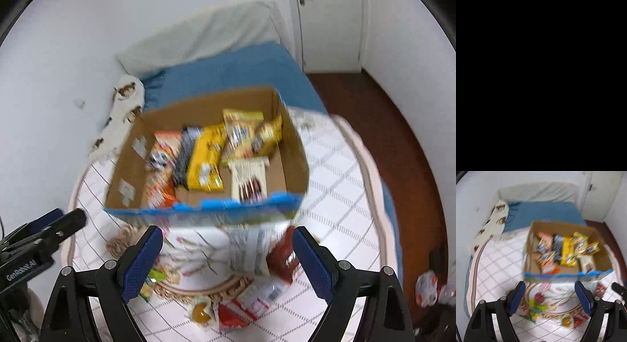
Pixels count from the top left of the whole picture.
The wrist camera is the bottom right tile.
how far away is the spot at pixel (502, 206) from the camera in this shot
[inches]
It's roughly 40.2 in from the lens.
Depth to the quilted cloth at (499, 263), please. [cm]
Roughly 31.7 cm.
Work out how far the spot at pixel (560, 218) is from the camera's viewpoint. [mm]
The spot at pixel (560, 218) sits about 1004 mm away.
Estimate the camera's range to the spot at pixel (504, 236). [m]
0.442 m, roughly.
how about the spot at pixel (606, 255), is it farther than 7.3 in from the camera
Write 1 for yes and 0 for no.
1
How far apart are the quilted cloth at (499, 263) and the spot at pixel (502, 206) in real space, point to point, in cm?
~118.8 cm
